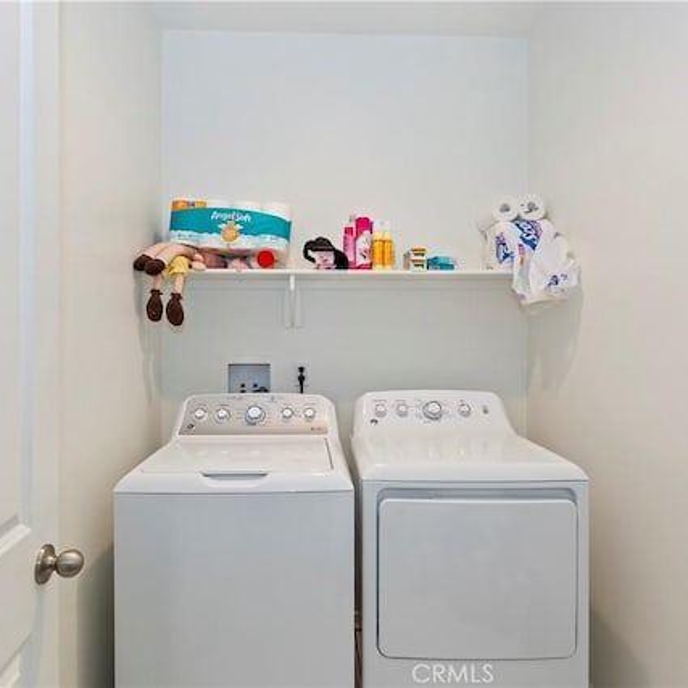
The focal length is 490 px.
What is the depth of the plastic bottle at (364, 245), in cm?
188.6
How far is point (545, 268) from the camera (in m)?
1.732
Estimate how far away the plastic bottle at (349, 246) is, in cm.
190.8
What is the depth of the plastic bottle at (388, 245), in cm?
189.1
